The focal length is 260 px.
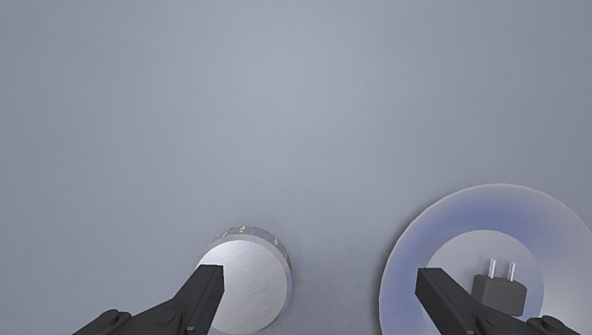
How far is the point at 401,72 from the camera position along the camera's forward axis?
0.24 meters

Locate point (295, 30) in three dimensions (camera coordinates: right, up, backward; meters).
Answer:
(0.000, 0.128, -0.239)

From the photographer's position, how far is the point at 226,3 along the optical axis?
0.776 feet

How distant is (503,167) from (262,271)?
0.25m

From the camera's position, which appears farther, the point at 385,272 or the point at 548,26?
the point at 548,26

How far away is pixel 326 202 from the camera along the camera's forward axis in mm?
244

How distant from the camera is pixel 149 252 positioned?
239mm

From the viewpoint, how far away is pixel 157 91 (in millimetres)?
236

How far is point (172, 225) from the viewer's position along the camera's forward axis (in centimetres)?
24.0

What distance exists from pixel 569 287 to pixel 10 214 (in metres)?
0.52

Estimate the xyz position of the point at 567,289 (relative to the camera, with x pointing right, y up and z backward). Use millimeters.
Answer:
(257, -116, -244)

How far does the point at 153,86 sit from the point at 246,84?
0.09m

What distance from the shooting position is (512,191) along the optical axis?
23.0 centimetres

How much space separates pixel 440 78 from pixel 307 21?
0.452ft

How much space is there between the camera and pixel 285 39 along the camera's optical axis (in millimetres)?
239

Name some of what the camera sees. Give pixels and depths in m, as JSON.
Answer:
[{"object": "can", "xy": [249, 279], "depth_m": 0.208}, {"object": "charger", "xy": [500, 291], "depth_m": 0.230}, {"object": "plate", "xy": [502, 237], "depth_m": 0.247}]
